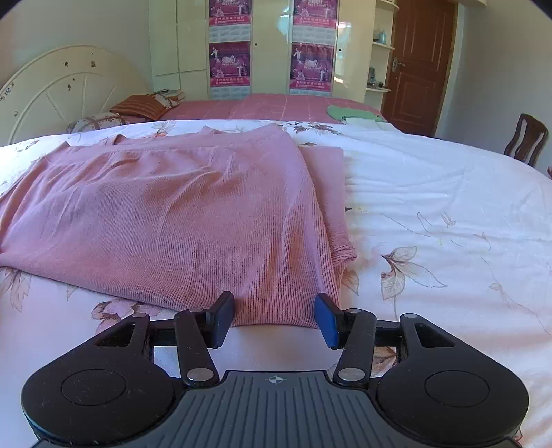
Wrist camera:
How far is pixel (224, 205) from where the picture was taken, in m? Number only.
0.220
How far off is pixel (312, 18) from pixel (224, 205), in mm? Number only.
2325
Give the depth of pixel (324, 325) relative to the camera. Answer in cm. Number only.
10.7
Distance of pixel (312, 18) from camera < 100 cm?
No
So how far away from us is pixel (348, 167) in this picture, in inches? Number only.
11.3
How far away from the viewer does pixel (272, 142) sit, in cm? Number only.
31.0
